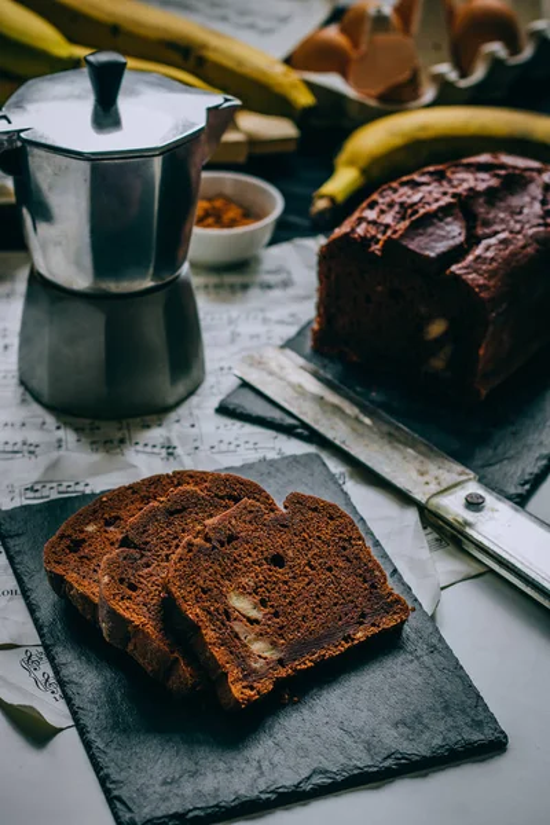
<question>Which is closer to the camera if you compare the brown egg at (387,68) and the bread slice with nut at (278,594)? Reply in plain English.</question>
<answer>Going with the bread slice with nut.</answer>
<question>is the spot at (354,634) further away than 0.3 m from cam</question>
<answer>Yes.</answer>
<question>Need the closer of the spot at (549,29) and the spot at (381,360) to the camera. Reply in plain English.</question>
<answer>Should be the spot at (381,360).</answer>
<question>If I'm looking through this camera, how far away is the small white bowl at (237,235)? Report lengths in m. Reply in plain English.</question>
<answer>Around 0.902 m.</answer>
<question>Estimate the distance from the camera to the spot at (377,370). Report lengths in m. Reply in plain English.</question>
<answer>Looks like 0.854 m.</answer>
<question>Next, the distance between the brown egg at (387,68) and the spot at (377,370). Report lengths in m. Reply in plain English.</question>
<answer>Somewhere around 0.277 m.</answer>
